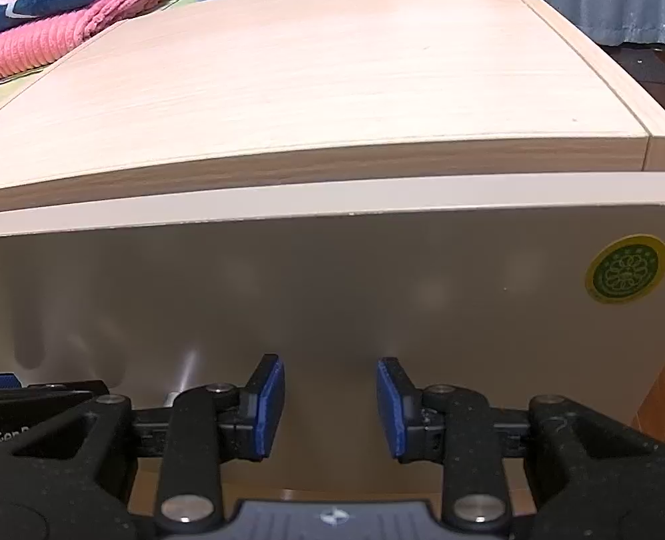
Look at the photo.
Operator: is point [9, 103] nearer to camera compared to point [335, 187]
Answer in JSON.
Robot: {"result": false}
Operator: Depth to point [415, 283], please. In centimetres, please. Answer in JSON.
Robot: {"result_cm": 12.5}
Operator: Depth to point [596, 501], please. In centimetres, please. Answer in JSON.
Robot: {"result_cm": 5.4}
Operator: Is point [189, 433] nearer to the camera than point [229, 141], or the other way round? Answer in JSON.
Robot: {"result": "point [189, 433]"}
Operator: Point [603, 142] — depth? In centimetres, please. Answer in JSON.
Robot: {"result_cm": 14.1}
